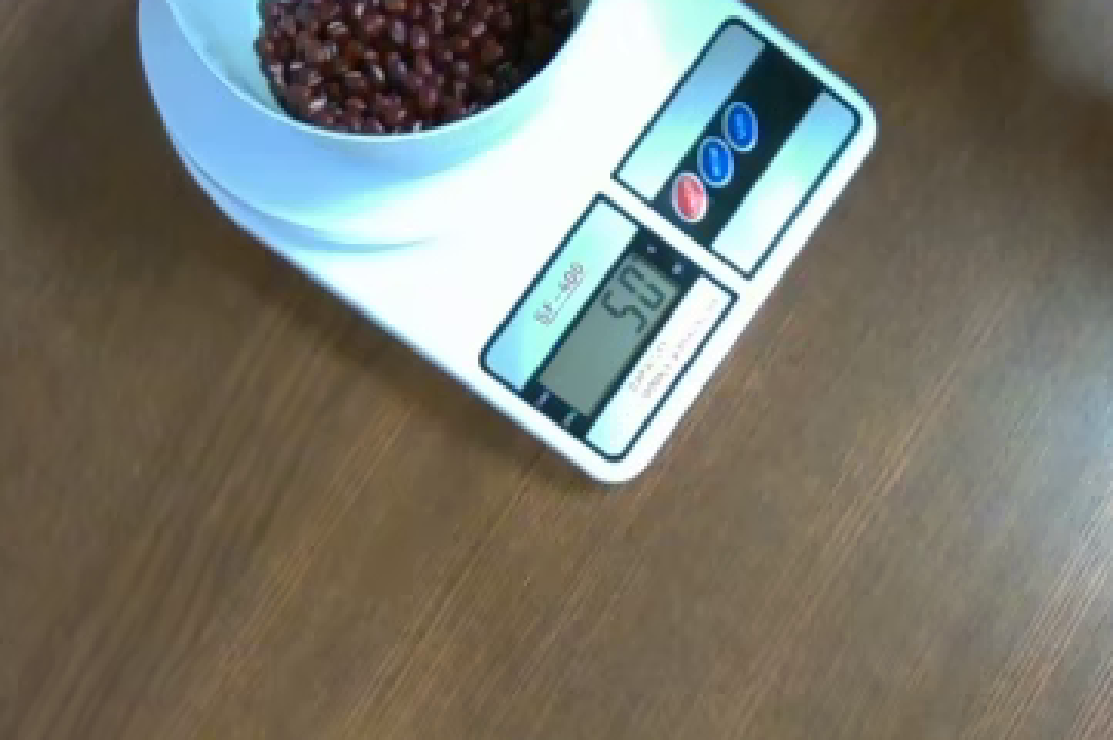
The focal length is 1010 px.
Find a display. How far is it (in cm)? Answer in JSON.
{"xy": [633, 303], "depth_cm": 31.9}
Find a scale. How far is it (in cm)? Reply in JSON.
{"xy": [565, 257], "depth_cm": 31.6}
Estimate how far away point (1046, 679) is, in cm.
32.7
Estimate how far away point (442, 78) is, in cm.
29.0
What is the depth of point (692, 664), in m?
0.327
